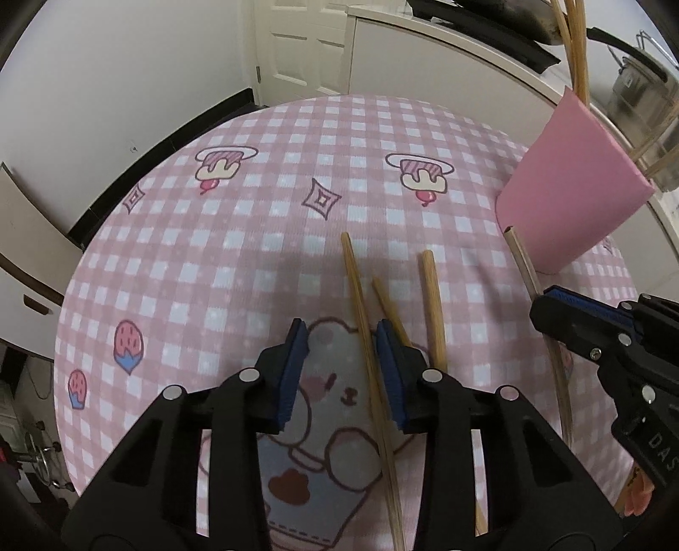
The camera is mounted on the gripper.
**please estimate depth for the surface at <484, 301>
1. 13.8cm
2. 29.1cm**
1

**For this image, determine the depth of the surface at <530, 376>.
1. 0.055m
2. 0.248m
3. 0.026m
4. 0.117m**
4

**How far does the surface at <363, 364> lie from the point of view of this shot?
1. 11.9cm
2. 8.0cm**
1

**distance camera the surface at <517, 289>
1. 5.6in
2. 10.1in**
1

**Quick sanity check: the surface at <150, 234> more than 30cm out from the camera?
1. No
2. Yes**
1

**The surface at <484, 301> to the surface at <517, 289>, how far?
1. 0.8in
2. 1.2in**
2

